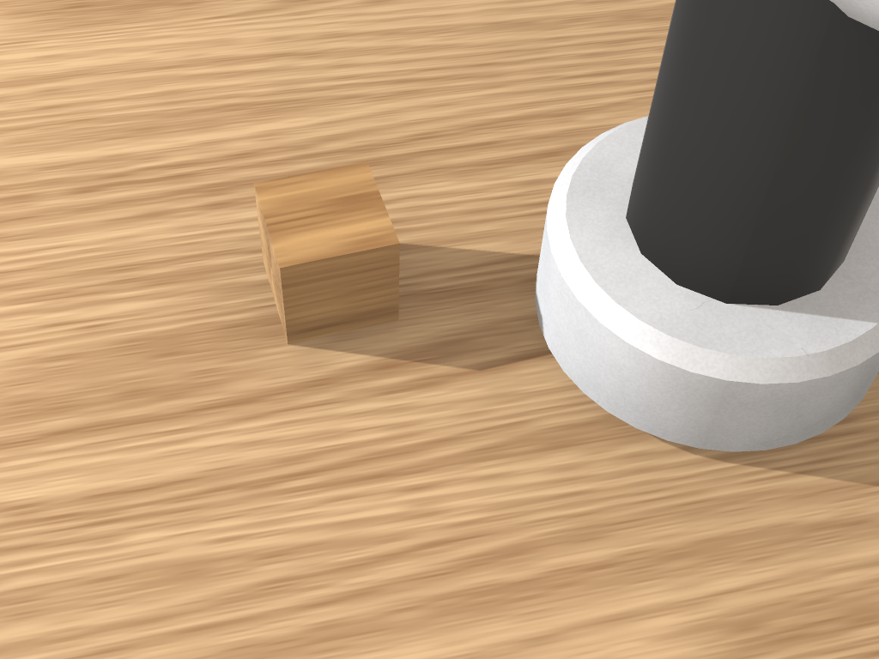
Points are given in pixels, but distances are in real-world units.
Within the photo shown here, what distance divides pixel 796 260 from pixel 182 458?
14.4 cm

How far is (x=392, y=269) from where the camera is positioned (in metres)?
0.280

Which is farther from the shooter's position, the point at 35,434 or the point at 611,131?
the point at 611,131

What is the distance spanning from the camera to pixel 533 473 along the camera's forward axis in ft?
0.882

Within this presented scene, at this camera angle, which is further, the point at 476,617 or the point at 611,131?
the point at 611,131

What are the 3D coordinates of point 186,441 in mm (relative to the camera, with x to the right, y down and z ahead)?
(-59, 26, 271)

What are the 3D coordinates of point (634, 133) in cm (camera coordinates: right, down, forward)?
(4.9, -4.9, 29.1)

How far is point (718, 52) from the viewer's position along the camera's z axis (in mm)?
216

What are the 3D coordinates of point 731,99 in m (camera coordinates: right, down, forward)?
(0.055, -0.043, 0.219)

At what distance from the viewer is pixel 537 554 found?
10.07 inches

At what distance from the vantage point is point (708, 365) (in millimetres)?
249

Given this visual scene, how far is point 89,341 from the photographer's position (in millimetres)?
288

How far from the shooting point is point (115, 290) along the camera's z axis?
298 mm

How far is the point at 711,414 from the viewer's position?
25.9cm

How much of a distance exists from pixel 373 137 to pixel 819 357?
0.485ft

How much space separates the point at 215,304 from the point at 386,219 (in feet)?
0.172

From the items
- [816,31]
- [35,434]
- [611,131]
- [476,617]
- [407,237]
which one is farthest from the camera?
[407,237]

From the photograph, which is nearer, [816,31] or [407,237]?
[816,31]

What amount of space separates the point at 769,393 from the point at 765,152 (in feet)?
0.185

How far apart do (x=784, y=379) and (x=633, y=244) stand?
0.046 metres

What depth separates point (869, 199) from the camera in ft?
0.813

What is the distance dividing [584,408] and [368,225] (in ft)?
0.224

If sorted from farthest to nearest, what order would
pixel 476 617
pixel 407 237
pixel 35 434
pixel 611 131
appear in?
pixel 407 237, pixel 611 131, pixel 35 434, pixel 476 617
